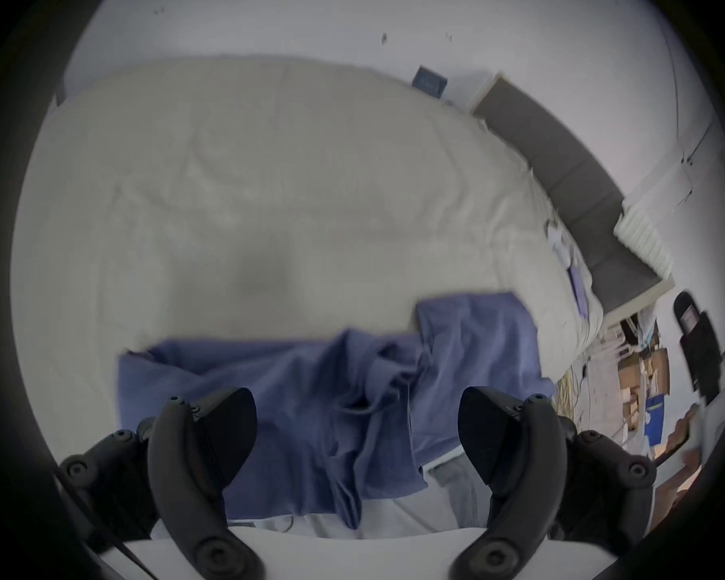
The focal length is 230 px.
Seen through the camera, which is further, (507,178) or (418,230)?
(507,178)

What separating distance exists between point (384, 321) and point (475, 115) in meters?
1.26

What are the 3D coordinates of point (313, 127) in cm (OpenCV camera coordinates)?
(-6.7, -22.4, 25.7)

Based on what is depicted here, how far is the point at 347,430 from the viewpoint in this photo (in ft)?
0.47

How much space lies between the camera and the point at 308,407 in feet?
0.46

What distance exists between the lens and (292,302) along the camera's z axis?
162 mm

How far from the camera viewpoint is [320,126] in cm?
26.4

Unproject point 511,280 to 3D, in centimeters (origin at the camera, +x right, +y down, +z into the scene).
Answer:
(22.6, -1.2, 29.9)

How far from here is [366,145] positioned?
0.28 metres

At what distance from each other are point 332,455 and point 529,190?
0.82 meters

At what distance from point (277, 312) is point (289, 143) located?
203 millimetres

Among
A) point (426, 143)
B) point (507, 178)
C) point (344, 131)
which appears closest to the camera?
point (344, 131)

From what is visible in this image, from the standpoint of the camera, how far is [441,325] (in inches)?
8.17

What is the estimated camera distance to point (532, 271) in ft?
1.14

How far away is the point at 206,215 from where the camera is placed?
15.4 centimetres

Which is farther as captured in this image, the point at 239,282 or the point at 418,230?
the point at 418,230

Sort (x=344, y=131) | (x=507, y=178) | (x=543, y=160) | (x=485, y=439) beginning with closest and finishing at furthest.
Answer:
1. (x=485, y=439)
2. (x=344, y=131)
3. (x=507, y=178)
4. (x=543, y=160)

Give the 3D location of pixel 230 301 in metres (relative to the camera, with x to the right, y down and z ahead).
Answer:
(-0.092, 0.008, 0.143)

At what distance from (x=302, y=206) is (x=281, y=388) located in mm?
155

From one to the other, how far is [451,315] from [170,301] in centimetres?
24.4

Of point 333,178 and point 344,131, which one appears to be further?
point 344,131

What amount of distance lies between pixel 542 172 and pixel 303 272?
964 mm

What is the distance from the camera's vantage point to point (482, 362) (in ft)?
0.66
